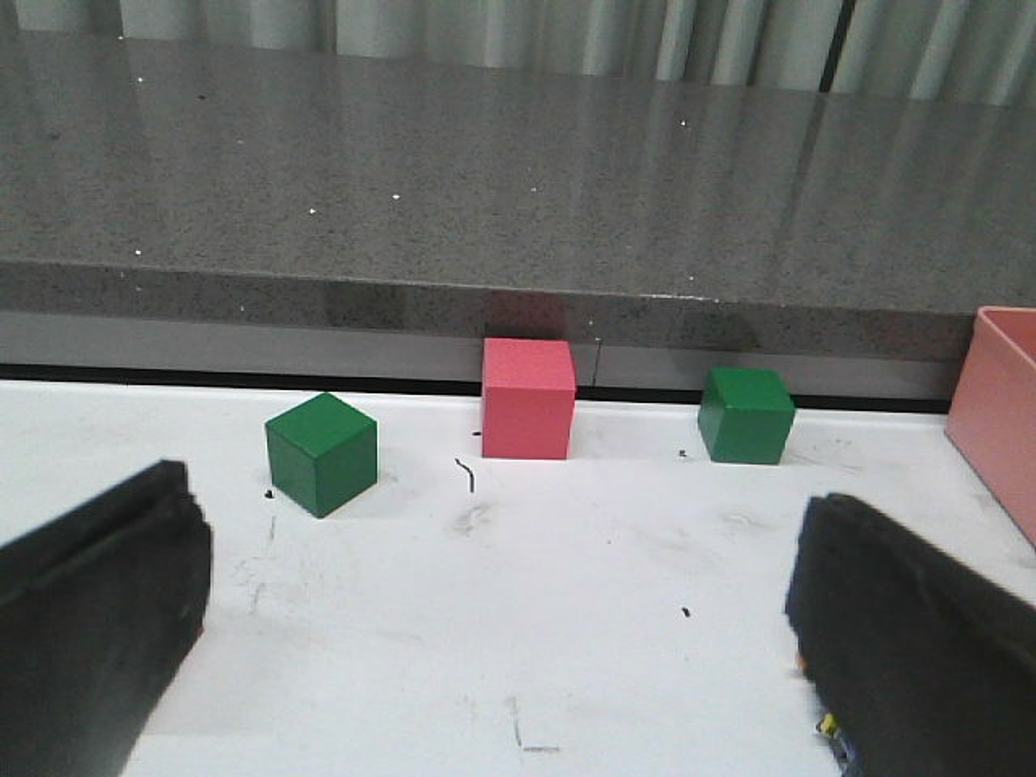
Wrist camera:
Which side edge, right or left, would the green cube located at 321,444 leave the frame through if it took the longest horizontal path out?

right

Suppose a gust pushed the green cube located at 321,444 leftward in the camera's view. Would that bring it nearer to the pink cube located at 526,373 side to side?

no

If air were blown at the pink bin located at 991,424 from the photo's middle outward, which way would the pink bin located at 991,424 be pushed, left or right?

right

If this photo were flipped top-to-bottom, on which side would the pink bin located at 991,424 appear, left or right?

right

